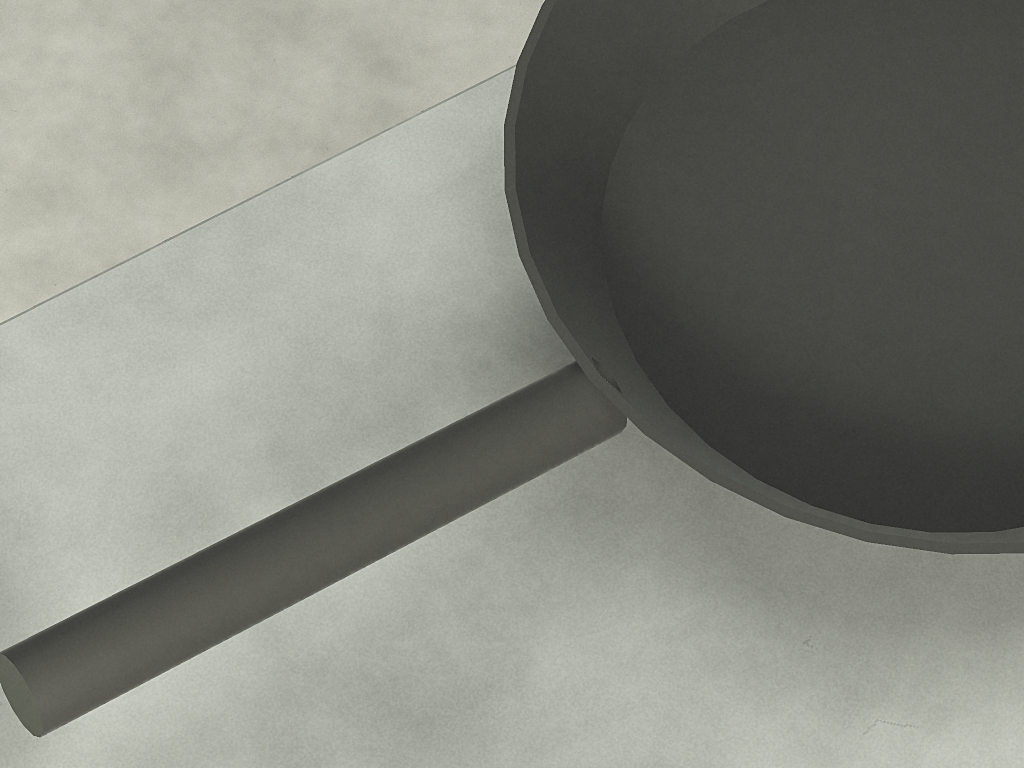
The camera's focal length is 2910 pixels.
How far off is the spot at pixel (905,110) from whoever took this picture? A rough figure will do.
Maybe 83 cm.
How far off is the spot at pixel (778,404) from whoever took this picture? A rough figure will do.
Maybe 78 cm.
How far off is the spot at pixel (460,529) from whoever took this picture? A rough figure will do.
Maybe 77 cm.
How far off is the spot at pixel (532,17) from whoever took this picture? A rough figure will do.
Maybe 183 cm.
